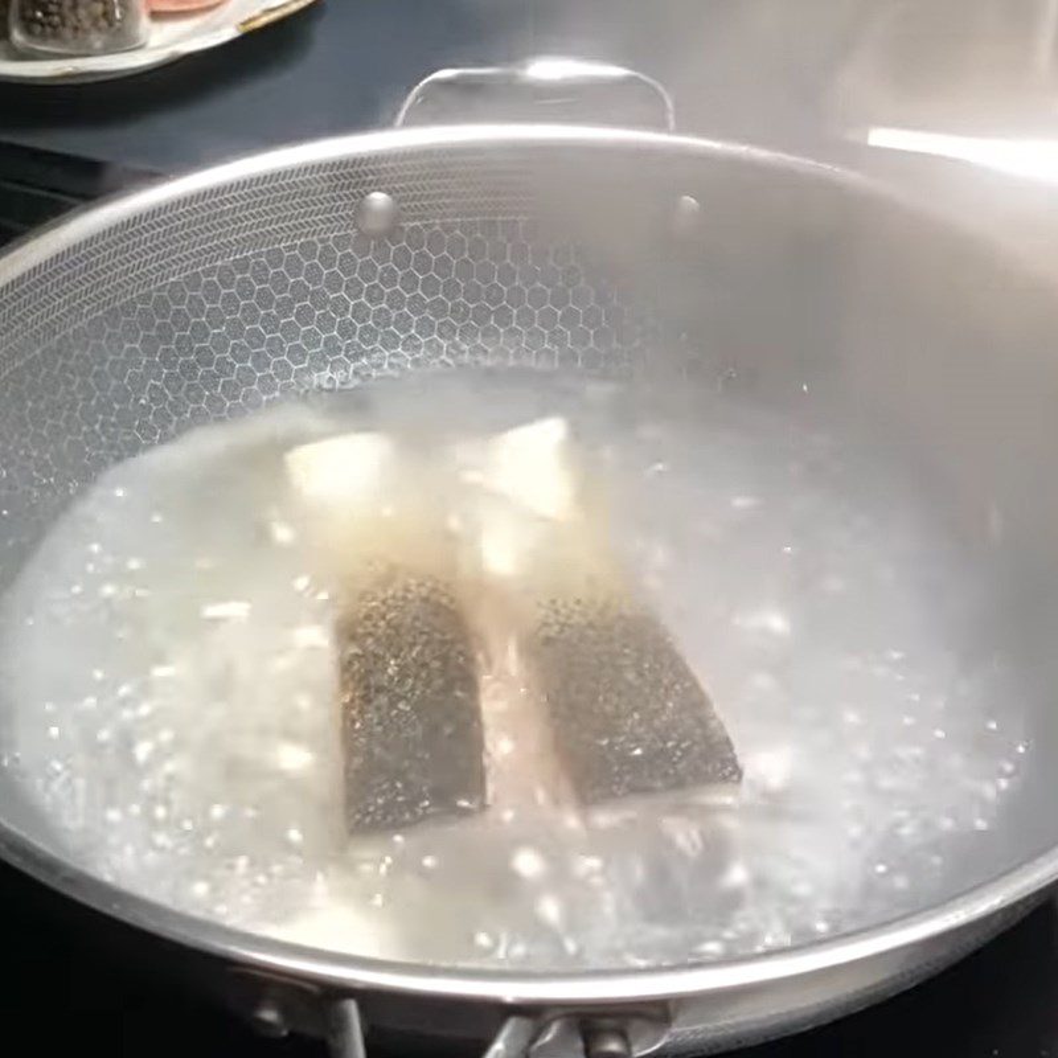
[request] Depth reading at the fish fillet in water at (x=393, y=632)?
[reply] About 72.1 cm.
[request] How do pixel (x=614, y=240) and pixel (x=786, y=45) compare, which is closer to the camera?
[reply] Pixel (x=614, y=240).
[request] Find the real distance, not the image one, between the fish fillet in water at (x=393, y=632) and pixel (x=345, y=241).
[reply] About 15.5 cm.
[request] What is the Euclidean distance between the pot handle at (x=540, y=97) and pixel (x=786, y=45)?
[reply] About 11.5 cm.
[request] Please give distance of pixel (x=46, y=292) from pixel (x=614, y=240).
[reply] About 19.0 cm.
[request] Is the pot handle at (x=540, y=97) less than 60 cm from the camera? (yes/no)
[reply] No.
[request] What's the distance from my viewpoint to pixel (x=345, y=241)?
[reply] About 81.4 cm.
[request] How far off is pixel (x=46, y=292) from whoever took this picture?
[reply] About 74.9 cm.
